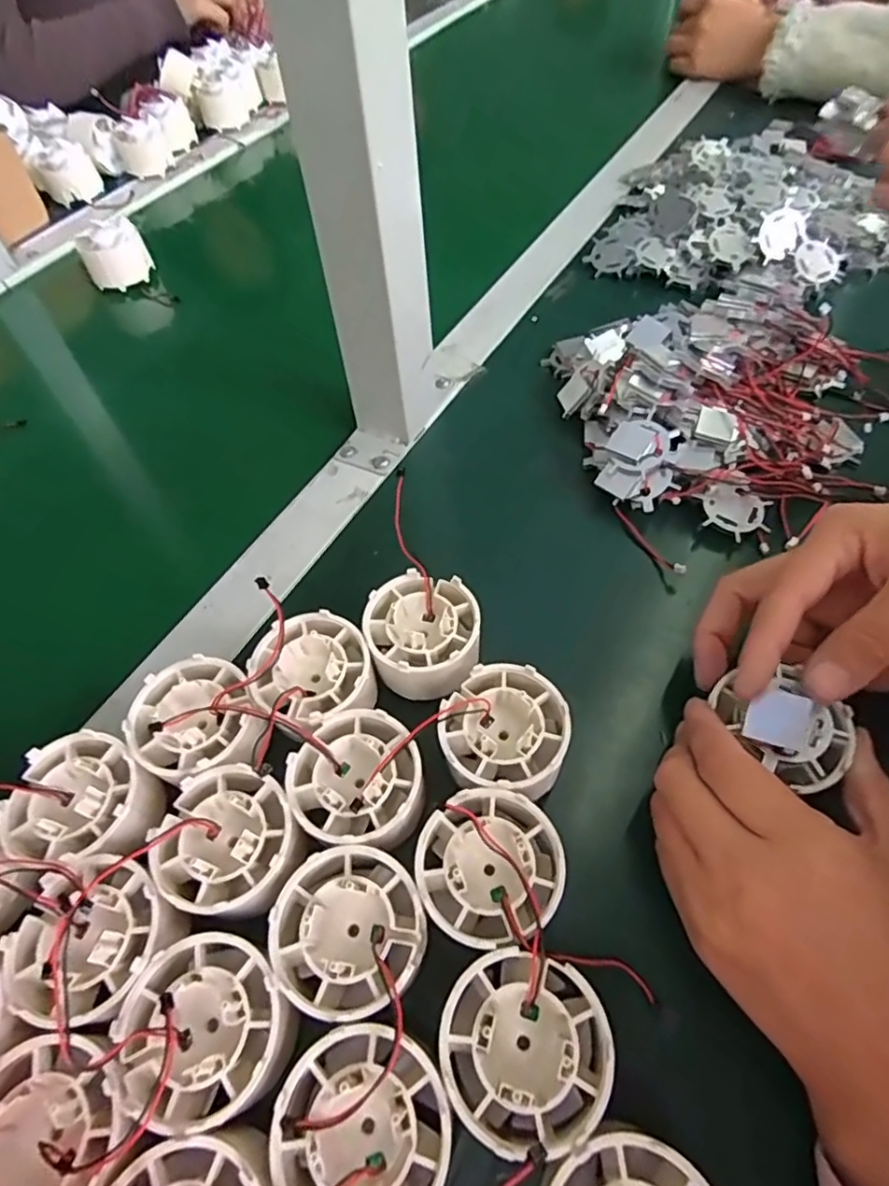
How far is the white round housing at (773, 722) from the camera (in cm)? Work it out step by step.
Endpoints: (727, 673), (844, 777)
Real size ~ 6.0 cm
Size in the image = sqrt((844 - 727)**2 + (777 - 673)**2) = 157 px
Focal length ~ 620 px
Depth = focal length * real size / size in the image = 620 * 6.0 / 157 = 23.7 cm
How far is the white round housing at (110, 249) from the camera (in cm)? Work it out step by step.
Endpoints: (98, 220), (130, 289)
Real size ~ 6.4 cm
Size in the image = sqrt((130 - 98)**2 + (289 - 220)**2) = 76 px
Depth = focal length * real size / size in the image = 620 * 6.4 / 76 = 52.2 cm
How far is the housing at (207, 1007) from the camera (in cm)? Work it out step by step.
Endpoints: (203, 933), (203, 1131)
Real size ~ 6.7 cm
Size in the image = 1131 - 933 = 198 px
Depth = focal length * real size / size in the image = 620 * 6.7 / 198 = 21.0 cm
